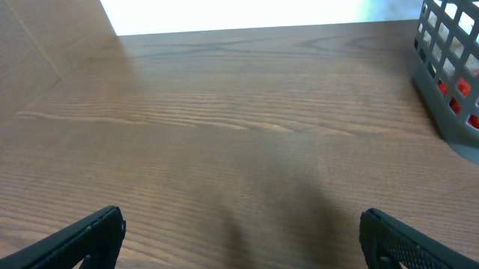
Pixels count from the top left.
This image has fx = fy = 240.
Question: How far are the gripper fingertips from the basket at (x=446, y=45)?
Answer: ~11.6 inches

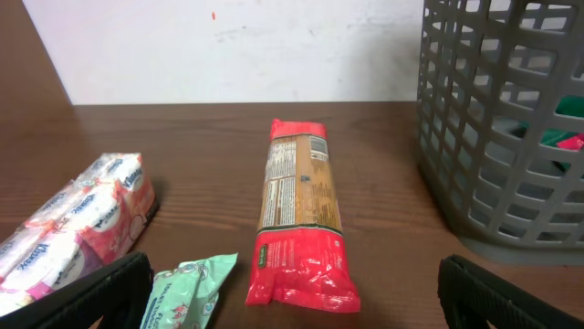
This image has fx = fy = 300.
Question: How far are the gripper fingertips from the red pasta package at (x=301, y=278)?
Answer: ~6.3 inches

